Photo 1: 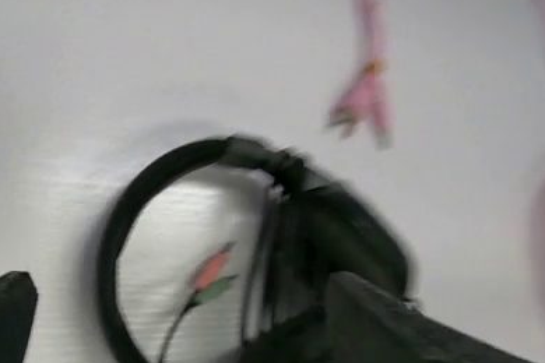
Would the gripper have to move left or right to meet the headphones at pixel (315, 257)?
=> Right
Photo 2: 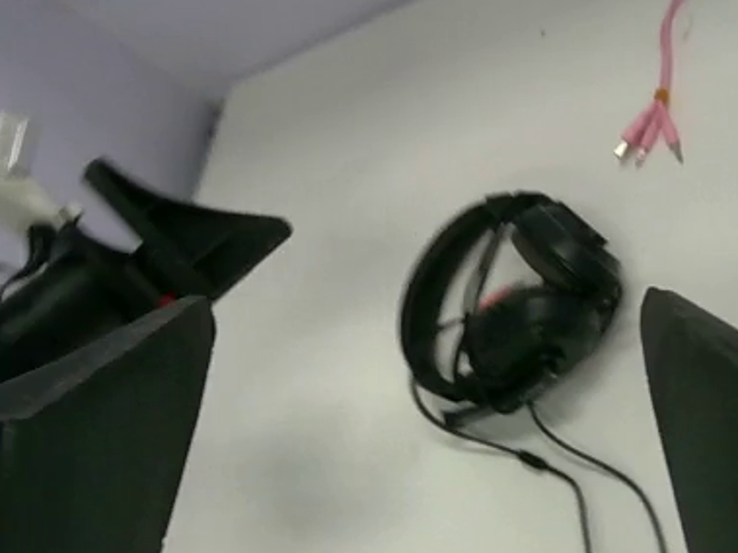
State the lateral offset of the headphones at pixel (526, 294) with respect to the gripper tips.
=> 5.4 centimeters right
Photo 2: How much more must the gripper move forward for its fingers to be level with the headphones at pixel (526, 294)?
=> Roughly 19.6 centimeters
